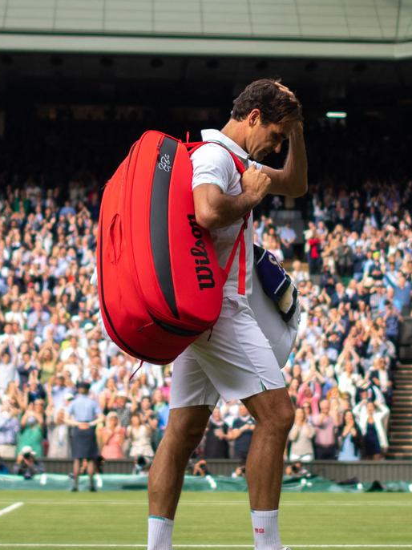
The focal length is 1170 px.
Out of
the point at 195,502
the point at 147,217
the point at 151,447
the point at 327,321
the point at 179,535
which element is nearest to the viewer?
the point at 147,217

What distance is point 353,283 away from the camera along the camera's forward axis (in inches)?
943

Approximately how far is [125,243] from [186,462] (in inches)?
43.4

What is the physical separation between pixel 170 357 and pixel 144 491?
13.2 m

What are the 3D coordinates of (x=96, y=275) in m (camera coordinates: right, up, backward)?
(-0.47, 0.00, -5.04)

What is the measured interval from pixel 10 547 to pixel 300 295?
15.8 m

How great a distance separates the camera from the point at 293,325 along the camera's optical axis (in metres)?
5.36

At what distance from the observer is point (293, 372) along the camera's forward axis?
19978 mm

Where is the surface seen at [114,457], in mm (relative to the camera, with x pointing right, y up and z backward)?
(-1476, -2932, -18896)

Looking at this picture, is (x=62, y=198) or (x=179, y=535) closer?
(x=179, y=535)

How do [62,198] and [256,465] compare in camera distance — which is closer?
[256,465]

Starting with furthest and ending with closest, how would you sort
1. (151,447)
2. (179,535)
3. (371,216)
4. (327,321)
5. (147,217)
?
(371,216) > (327,321) > (151,447) > (179,535) > (147,217)

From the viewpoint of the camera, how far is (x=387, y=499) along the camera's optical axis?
49.2 ft

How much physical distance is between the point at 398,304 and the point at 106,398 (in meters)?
7.25

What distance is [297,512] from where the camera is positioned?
1220 centimetres

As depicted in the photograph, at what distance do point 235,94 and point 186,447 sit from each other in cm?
2980

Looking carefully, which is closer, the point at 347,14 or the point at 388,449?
the point at 388,449

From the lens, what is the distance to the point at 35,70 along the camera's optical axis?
32.7m

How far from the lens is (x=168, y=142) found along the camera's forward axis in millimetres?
4980

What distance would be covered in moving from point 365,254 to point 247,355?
21.5m

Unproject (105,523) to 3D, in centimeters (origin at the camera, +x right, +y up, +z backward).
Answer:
(-90, -222, -1050)

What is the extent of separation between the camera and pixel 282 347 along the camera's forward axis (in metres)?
5.31

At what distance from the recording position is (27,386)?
20.4m
